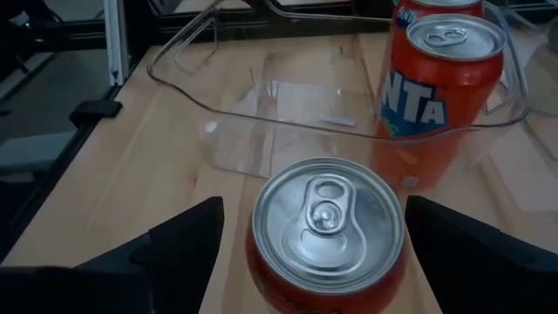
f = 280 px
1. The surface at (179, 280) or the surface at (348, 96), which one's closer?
The surface at (179, 280)
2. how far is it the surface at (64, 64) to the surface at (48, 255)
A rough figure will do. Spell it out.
Fourteen inches
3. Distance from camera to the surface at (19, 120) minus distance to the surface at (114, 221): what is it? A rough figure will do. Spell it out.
Four inches
